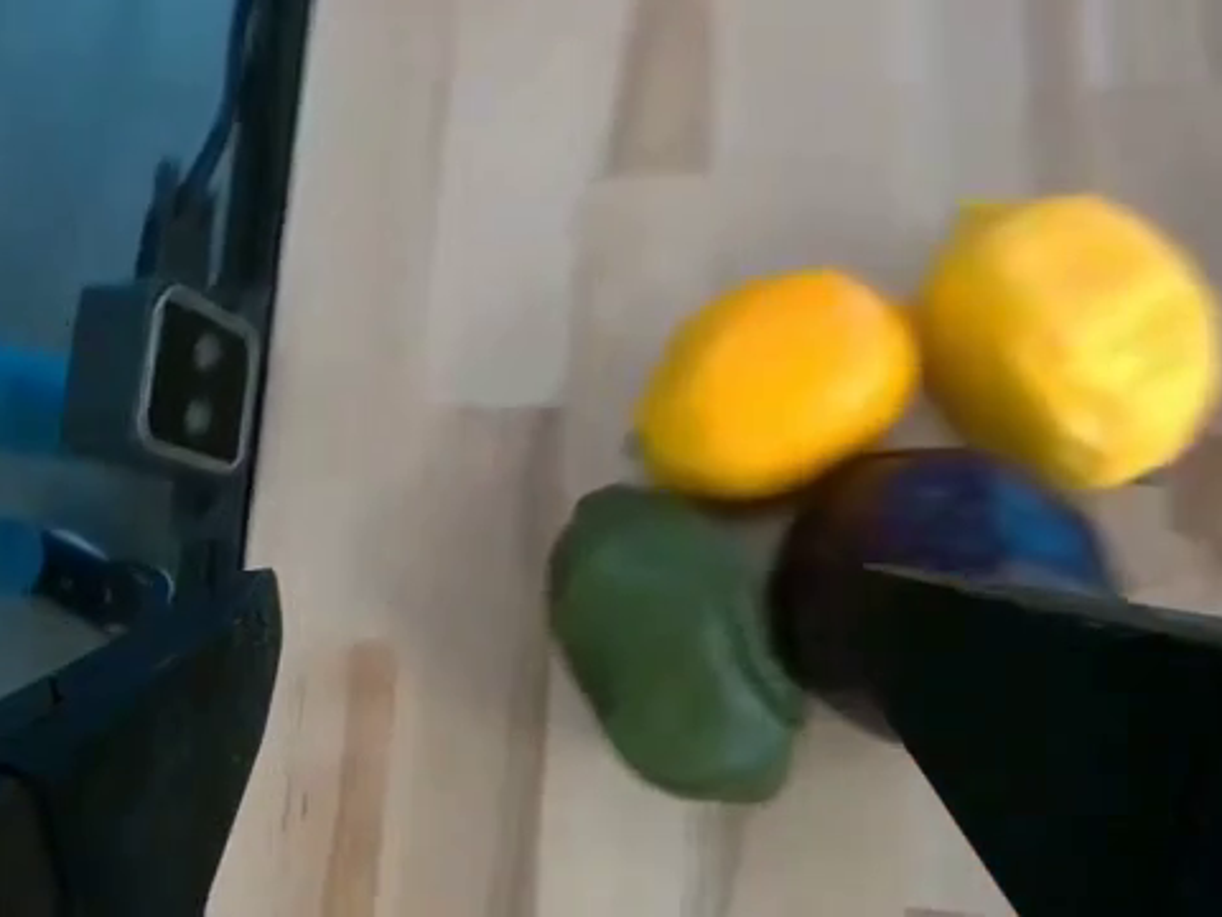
Q: How wide does the hand have to open to take the orange-yellow fruit at 775,383?
A. 24 mm
B. 85 mm
C. 46 mm
D. 159 mm
A: C.
Q: In this picture, how far from the camera is the dark purple plum at 922,510?
A. 845 mm
B. 283 mm
C. 489 mm
D. 164 mm
A: D.
Q: What's the distance to the yellow lemon at 1067,334 from the camera position?
A. 394 mm
B. 168 mm
C. 603 mm
D. 257 mm
A: B.
Q: What is the longest measurement of the orange-yellow fruit at 775,383?
A. 116 mm
B. 65 mm
A: B.
